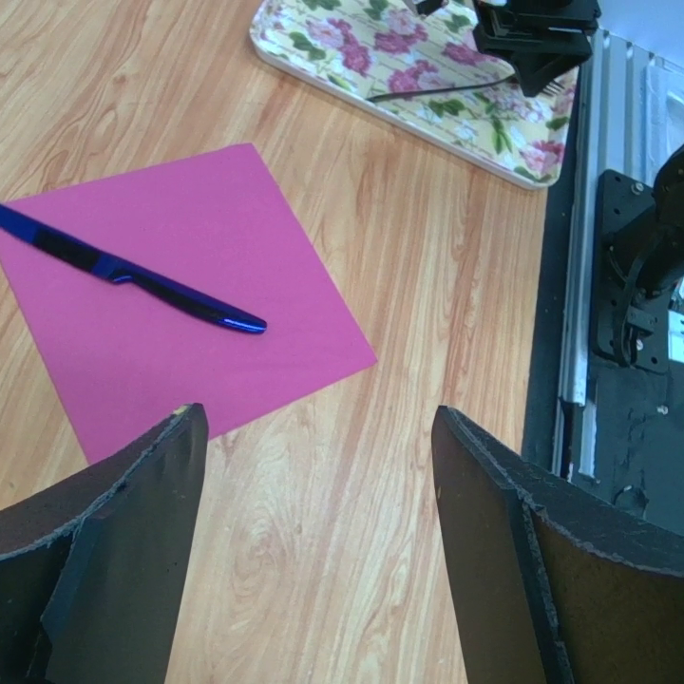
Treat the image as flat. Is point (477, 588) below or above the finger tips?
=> below
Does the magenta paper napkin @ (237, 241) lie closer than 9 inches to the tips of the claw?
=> no
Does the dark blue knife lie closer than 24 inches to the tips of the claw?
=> yes
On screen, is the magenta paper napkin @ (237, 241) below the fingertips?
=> no
